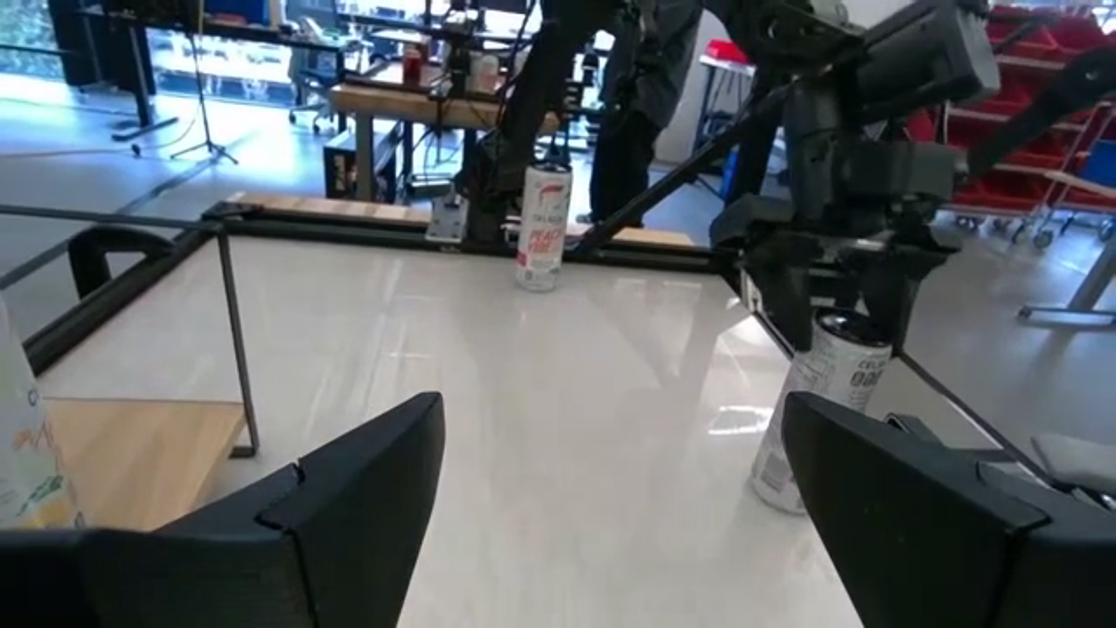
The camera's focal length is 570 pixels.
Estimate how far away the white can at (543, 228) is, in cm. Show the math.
Physical size ≈ 16.9 cm
Edge pixels: (537, 291), (550, 162)
Size in the image = √((550 - 537)² + (291 - 162)²) = 130 px
Depth = focal length · physical size / size in the image = 570 · 16.9 / 130 = 74.1 cm
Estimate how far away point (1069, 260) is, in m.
4.24
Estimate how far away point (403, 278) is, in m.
0.73
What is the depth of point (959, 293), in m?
3.30
